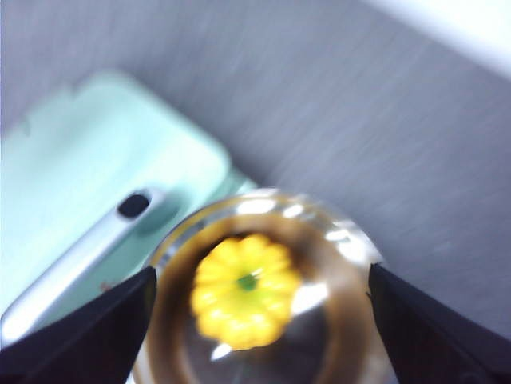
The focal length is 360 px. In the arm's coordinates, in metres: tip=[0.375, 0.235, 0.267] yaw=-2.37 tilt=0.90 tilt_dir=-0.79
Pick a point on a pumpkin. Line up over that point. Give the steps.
Pumpkin: at (245, 289)
Where the gripper would land: (261, 339)
Offset right in the picture ~ -0.012 m
Offset up in the picture ~ 0.031 m
Picture right, in the arm's axes = (cos(yaw), sin(yaw)) = (cos(-2.37), sin(-2.37)) = (-0.717, -0.697)
Picture up, in the arm's axes = (-sin(yaw), cos(yaw)) = (0.697, -0.717)
Move = offset right * picture right + offset up * picture up = -0.012 * (-0.717, -0.697) + 0.031 * (0.697, -0.717) = (0.030, -0.014) m
Goal = tip + move = (0.375, 0.235) + (0.030, -0.014) = (0.405, 0.221) m
Distance to move = sqrt(0.030**2 + (-0.014)**2) = 0.033 m
Lined up to begin with (within 0.02 m)? 0.033 >= 0.02, so no
